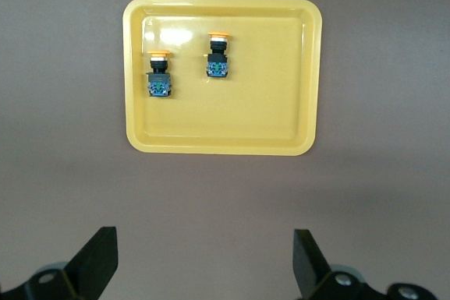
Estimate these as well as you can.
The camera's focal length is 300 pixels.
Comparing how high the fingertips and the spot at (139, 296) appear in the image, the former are higher.
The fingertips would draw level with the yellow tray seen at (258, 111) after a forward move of 39.8 cm.
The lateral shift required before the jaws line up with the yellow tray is 7.0 cm to the right.
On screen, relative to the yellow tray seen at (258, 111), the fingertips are lower.
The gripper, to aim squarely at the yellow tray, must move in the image up.
